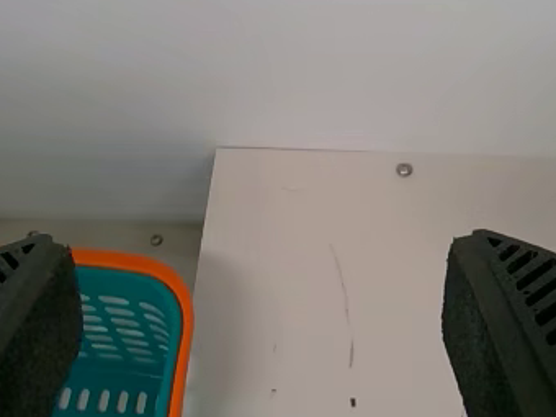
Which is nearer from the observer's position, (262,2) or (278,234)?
(262,2)

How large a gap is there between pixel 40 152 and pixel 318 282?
0.994 feet

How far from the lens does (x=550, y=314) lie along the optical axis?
0.093 meters

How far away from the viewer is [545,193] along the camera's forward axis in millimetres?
551

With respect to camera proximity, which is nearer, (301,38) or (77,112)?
(301,38)

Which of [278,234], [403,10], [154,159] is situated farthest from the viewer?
[154,159]

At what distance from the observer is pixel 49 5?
0.476m

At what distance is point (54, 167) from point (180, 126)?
15.1cm

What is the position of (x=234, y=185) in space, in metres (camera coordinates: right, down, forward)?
(-0.039, -0.021, 0.578)

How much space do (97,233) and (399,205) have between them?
34.2 centimetres

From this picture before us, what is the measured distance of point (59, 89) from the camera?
550 millimetres

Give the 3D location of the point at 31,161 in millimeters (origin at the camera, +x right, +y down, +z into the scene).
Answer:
(-242, -47, 637)

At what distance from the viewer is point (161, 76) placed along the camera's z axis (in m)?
0.529

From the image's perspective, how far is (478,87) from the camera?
50.9 centimetres

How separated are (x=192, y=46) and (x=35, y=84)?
14.8 centimetres

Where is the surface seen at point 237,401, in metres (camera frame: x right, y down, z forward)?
(-0.029, 0.142, 0.475)

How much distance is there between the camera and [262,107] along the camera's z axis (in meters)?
0.549

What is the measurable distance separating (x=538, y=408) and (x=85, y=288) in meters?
0.479

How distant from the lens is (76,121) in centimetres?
58.3

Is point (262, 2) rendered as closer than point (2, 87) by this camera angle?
Yes

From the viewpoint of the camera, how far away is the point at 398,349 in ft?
1.598

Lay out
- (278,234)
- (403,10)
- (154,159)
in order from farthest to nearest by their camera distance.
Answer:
(154,159) → (278,234) → (403,10)

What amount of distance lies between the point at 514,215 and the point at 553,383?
493 millimetres
